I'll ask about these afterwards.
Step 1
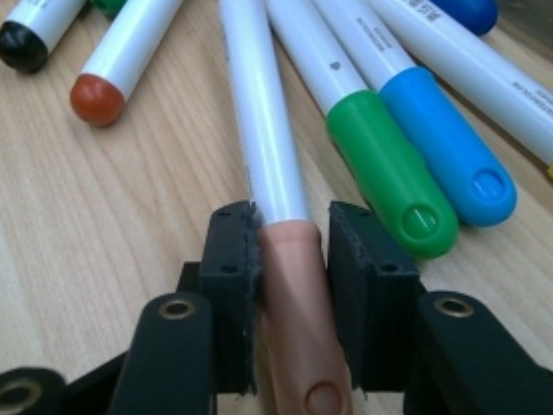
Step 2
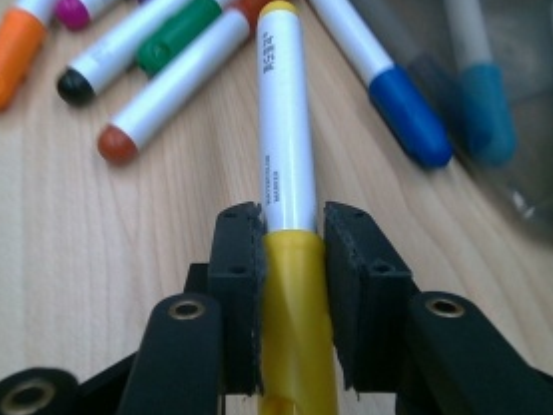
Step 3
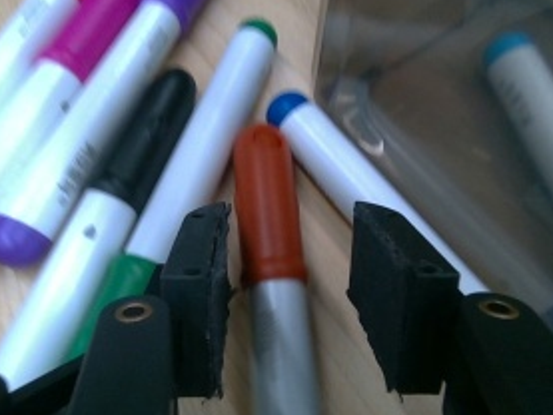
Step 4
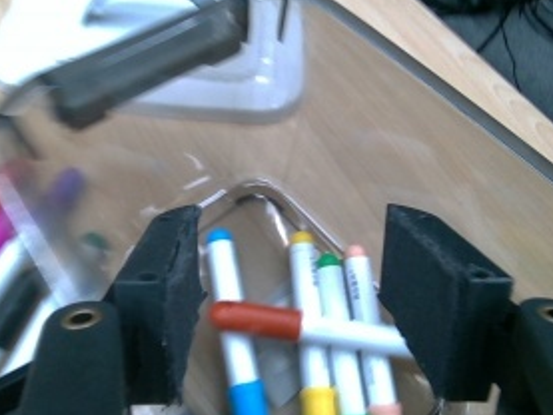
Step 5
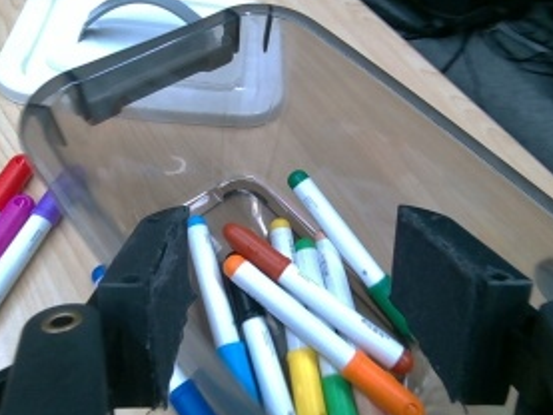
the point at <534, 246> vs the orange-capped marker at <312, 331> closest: The point at <534, 246>.
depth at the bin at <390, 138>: 24.6 cm.
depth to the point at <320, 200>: 28.9 cm.
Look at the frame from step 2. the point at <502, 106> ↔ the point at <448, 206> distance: 4.5 cm.
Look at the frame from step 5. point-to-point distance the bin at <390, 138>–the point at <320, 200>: 6.5 cm.
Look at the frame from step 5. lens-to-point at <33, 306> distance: 25.4 cm.
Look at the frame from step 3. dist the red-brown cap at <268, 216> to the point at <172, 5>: 8.6 cm.
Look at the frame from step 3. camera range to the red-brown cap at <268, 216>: 9.4 cm.
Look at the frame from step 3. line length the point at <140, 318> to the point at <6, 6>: 14.3 cm.
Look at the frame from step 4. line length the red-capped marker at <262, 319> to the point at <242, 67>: 13.1 cm.
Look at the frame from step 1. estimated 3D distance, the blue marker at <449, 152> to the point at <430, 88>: 2.0 cm.
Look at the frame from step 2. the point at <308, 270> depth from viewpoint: 9.5 cm.
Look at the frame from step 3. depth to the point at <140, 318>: 6.2 cm.
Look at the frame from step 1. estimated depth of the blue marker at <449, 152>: 11.7 cm.
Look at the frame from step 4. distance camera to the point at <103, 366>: 5.5 cm.
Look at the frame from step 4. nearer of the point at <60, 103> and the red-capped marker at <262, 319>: The point at <60, 103>.
